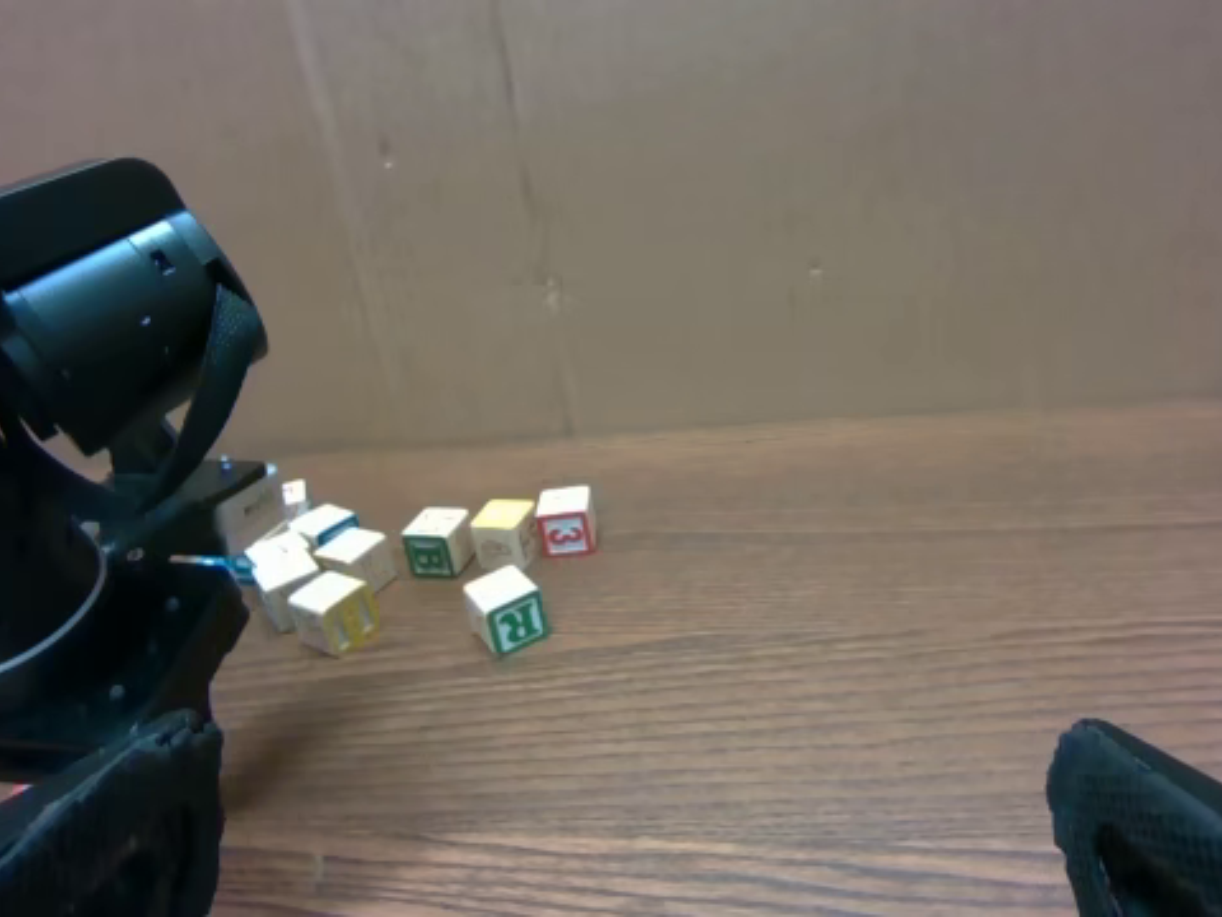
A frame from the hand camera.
A grasp on the pale printed cube located at (334, 610) requires a jaw opening of about 4 cm.
A grasp on the green-lettered cube located at (502, 594) requires a jaw opening of about 4 cm.
From the viewpoint of this photo, the green-lettered cube located at (502, 594) is 41 cm away.
